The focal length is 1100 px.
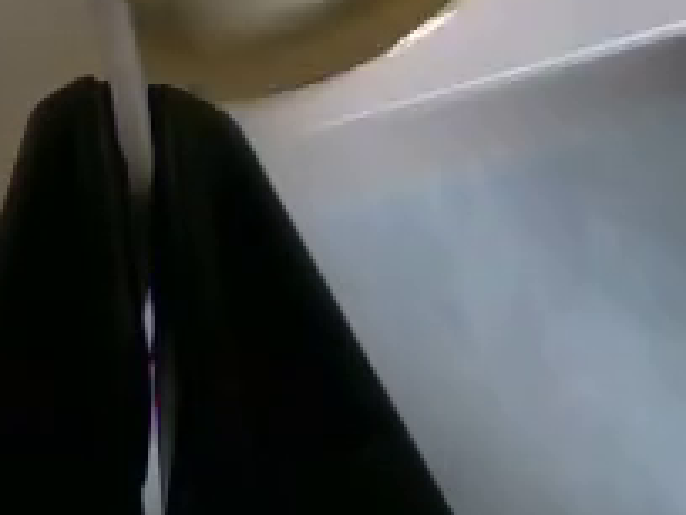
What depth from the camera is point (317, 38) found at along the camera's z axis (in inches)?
9.82

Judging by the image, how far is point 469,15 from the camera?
0.789 feet

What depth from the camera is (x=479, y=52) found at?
9.50 inches

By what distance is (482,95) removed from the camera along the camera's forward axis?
0.797 feet

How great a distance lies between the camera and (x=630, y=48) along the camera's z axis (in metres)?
0.240

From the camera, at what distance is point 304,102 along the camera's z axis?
24.5 centimetres

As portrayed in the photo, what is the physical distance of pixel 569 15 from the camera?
0.239 meters

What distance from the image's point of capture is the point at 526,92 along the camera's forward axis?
24.3 cm
